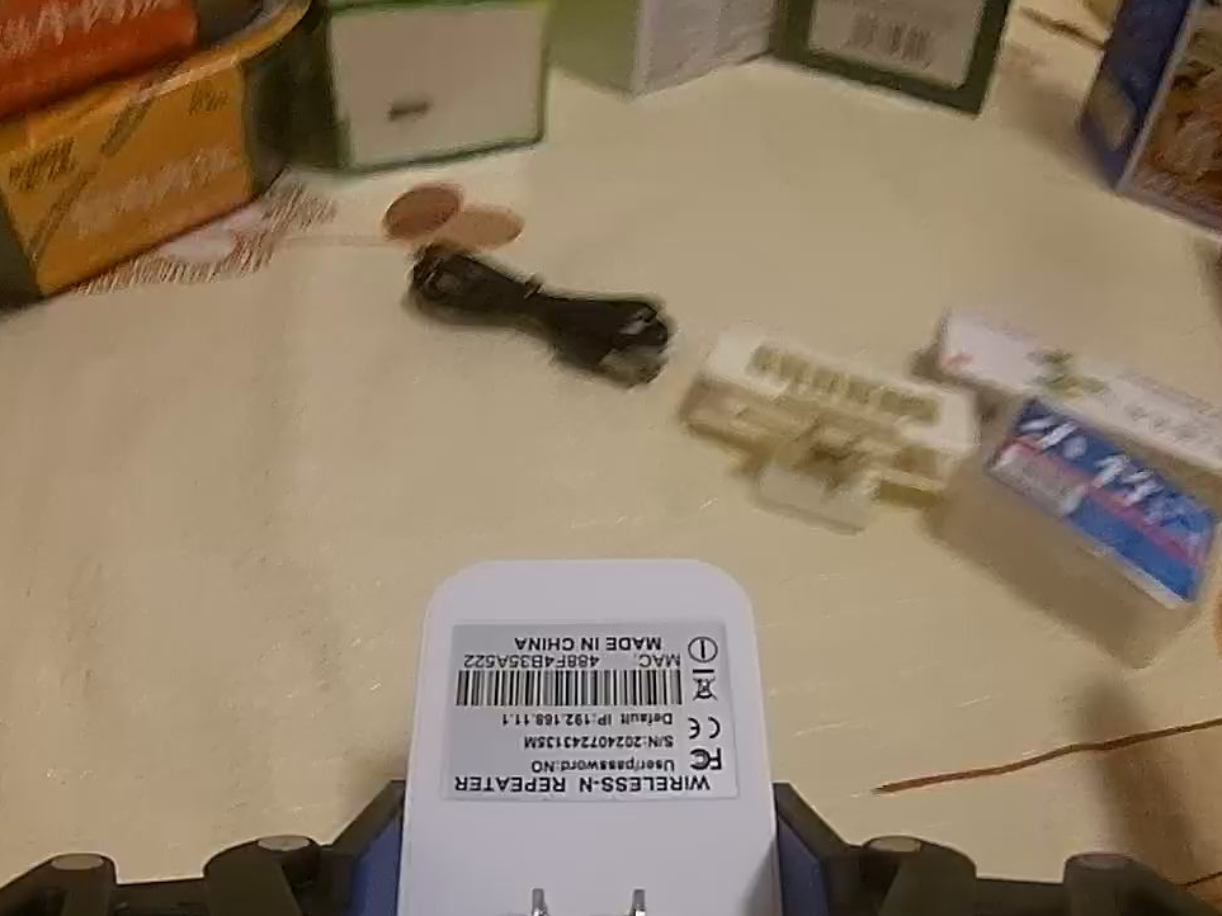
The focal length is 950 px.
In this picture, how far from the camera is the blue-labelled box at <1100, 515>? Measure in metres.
0.253 metres
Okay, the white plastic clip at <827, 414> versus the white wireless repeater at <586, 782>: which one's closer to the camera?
the white wireless repeater
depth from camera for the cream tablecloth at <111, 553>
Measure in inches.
10.3 inches
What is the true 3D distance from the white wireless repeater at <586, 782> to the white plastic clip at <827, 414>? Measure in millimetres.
171 millimetres
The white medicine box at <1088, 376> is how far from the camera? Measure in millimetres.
301 millimetres
